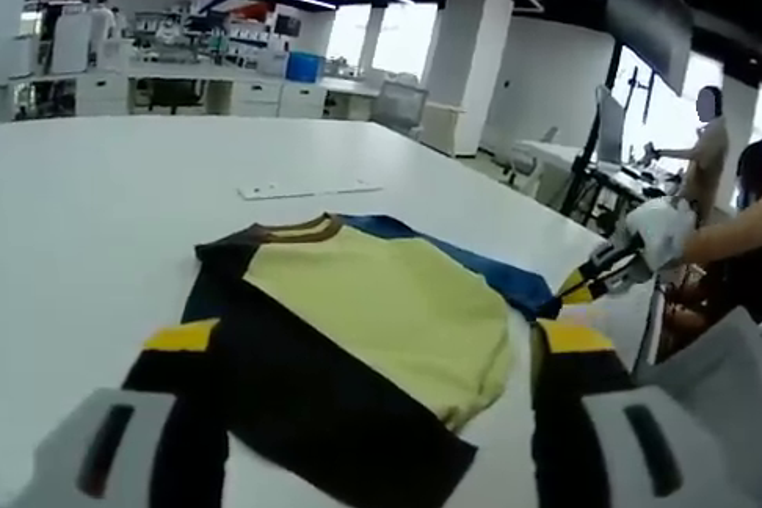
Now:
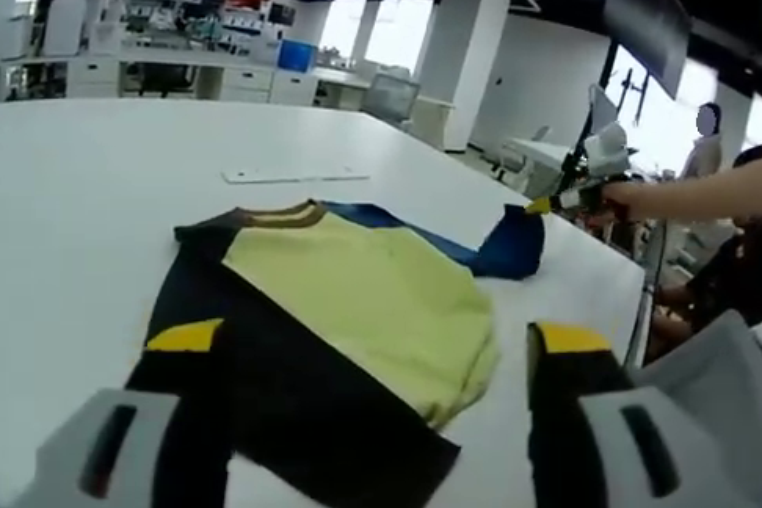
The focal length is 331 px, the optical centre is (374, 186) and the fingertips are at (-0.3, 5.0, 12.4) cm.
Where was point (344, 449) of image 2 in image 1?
[367, 452]
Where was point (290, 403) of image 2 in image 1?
[315, 411]
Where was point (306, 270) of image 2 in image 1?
[326, 283]
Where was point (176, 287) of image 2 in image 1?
[199, 305]
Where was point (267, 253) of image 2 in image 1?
[287, 268]
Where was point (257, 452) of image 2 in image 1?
[284, 458]
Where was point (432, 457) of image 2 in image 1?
[450, 458]
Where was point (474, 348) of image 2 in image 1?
[489, 353]
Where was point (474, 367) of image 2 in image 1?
[490, 371]
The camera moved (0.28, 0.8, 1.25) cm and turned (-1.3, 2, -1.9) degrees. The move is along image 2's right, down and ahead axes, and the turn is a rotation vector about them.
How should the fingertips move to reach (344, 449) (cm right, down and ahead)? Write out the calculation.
Same point in image 1: (367, 452)
Lens distortion: too large to triangulate
Depth by eye ≈ 16.1 cm
Right of the camera ≈ -1.9 cm
Down from the camera ≈ 16.7 cm
Offset = (right, down, depth) - fingertips = (-1.9, 16.7, 16.1) - (-0.3, 5.0, 12.4) = (-1.6, 11.7, 3.7) cm
If I closed now, would that point be between the fingertips? no
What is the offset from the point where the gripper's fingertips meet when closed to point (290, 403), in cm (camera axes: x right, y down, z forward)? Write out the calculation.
Same point in image 1: (315, 411)
Lens distortion: too large to triangulate
Depth by eye ≈ 18.3 cm
Right of the camera ≈ -5.6 cm
Down from the camera ≈ 14.6 cm
Offset = (right, down, depth) - fingertips = (-5.6, 14.6, 18.3) - (-0.3, 5.0, 12.4) = (-5.3, 9.6, 5.9) cm
If I closed now, would that point be between the fingertips? no
